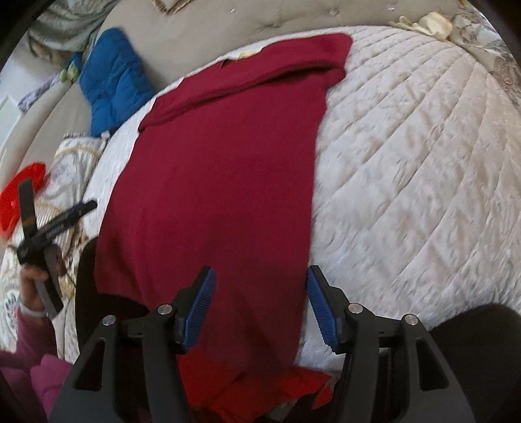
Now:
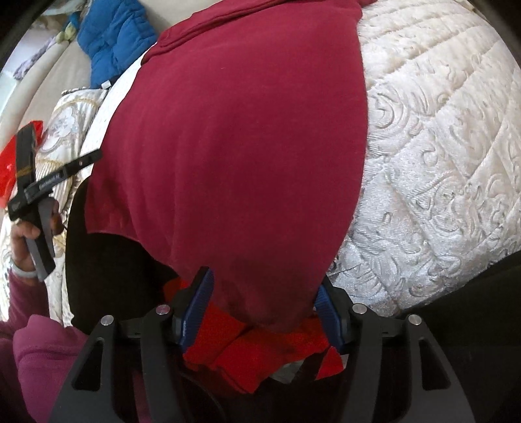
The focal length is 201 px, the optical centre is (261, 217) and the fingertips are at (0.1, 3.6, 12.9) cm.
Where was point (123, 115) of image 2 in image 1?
[124, 183]
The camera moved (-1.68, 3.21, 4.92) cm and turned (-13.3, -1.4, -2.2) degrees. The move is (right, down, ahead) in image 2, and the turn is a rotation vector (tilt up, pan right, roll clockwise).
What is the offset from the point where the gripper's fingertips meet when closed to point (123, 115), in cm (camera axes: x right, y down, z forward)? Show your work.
Match in image 1: (124, 183)
Lens distortion: too large to triangulate
Depth ≈ 19.0 cm
Right of the camera ≈ -18.0 cm
Down from the camera ≈ -13.4 cm
Offset = (right, down, depth) − fingertips = (-18.0, -13.4, 19.0) − (0.1, 3.6, 12.9) = (-18.1, -17.0, 6.1) cm
Would closing now pinch that exact spot? no
